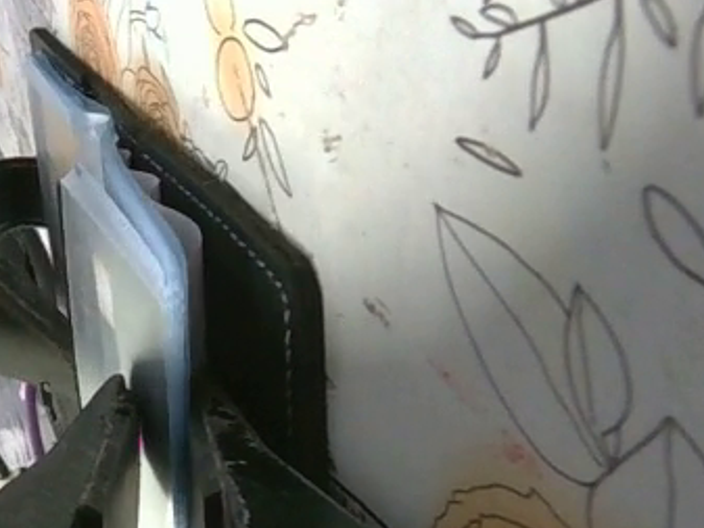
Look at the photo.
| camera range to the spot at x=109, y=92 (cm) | 18 |
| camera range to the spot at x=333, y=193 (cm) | 10 |
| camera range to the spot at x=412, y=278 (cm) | 9 |
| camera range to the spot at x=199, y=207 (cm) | 13 |
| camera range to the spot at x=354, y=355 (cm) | 11 |
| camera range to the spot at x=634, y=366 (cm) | 7 |
